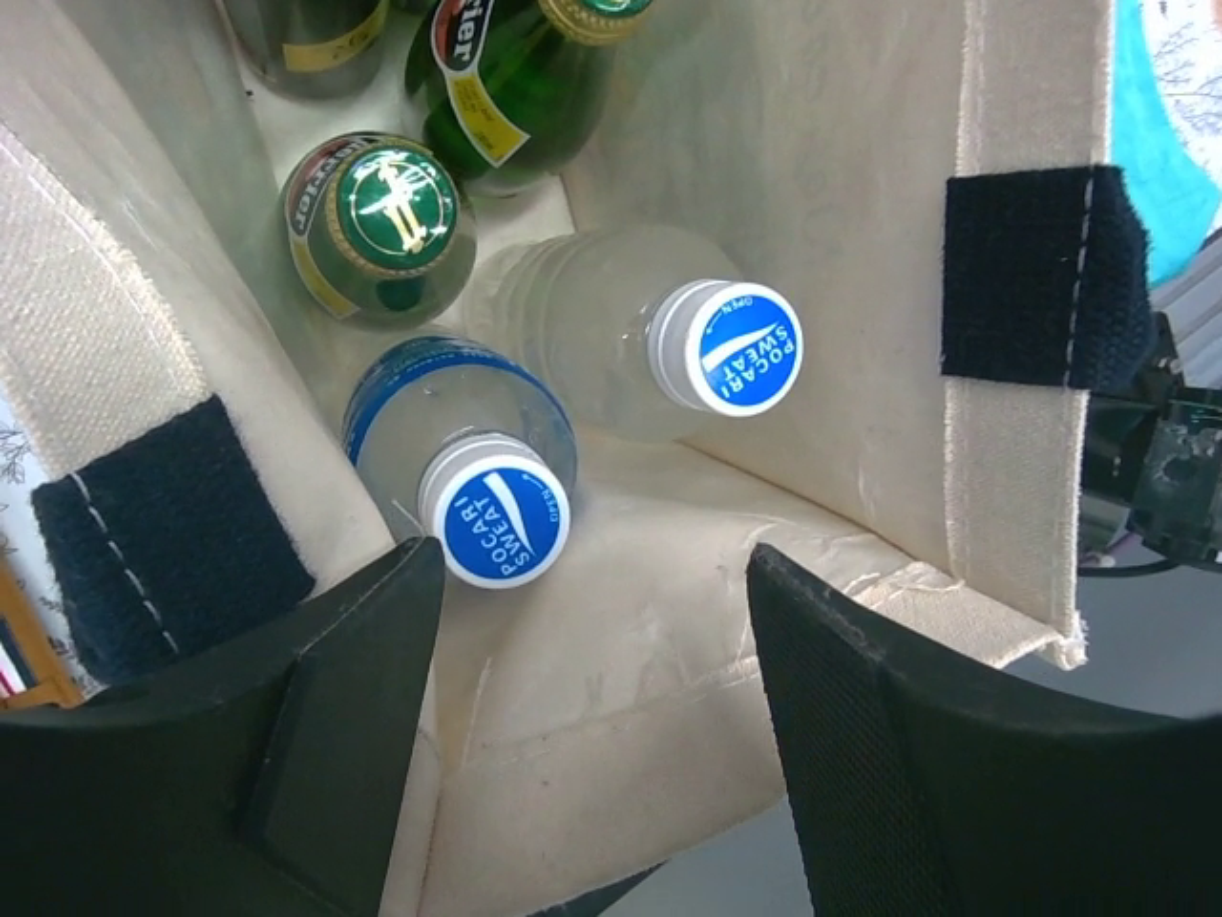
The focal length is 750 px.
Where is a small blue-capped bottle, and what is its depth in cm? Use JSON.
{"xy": [638, 323], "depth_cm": 18.4}
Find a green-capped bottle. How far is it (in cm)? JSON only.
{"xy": [506, 75], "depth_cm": 20.7}
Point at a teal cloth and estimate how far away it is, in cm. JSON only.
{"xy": [1173, 191], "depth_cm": 42.6}
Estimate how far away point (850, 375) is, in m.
0.184
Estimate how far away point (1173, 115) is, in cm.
44.9
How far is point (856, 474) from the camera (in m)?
0.189
